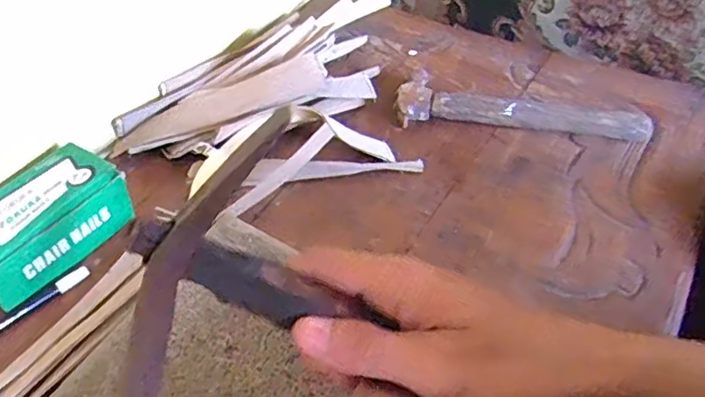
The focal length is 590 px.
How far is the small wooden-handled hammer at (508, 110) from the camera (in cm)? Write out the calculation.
Opposite edges: (395, 98), (648, 116)
Actual span parallel to the image plane ≈ 23.3 cm
Span in pixels = sqrt((648 - 395)^2 + (116 - 98)^2) = 254 px
Distance = focal length * actual span / span in pixels = 590 * 23.3 / 254 = 54.1 cm
